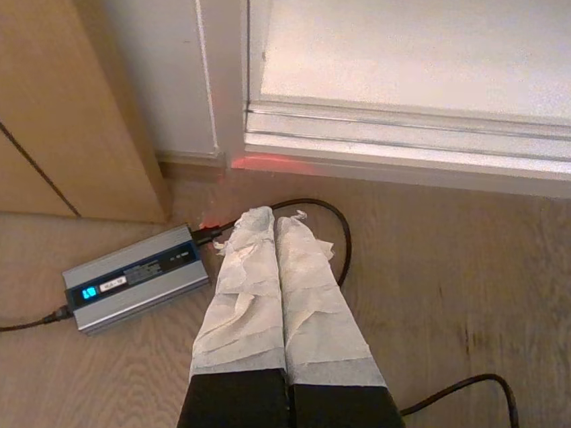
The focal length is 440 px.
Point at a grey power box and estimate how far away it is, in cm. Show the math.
Pixel: (134, 279)
Endpoints: (69, 306), (200, 254)
Apparent span = sqrt((200 - 69)^2 + (306 - 254)^2) = 141 px
Physical span ≈ 22.3 cm
Distance from the camera = focal length * physical span / apparent span = 440 * 22.3 / 141 = 69.6 cm
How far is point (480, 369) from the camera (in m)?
0.689
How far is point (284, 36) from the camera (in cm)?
83.4
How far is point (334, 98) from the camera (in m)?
0.781
